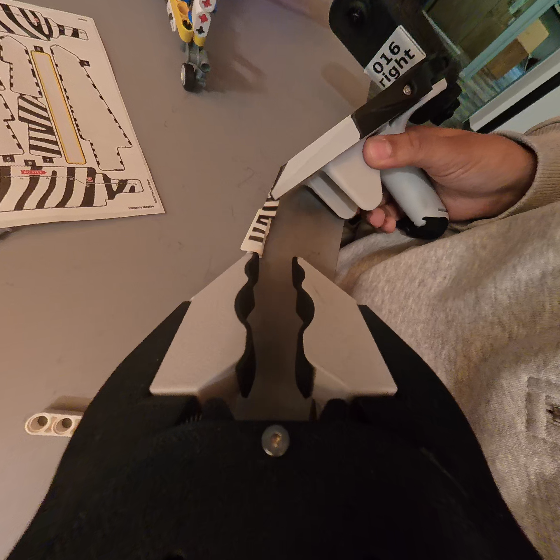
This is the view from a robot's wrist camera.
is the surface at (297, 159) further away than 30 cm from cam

nope

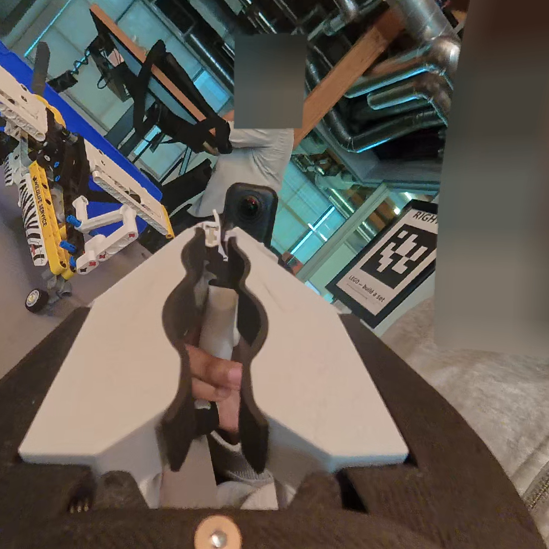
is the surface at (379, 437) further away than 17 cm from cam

nope

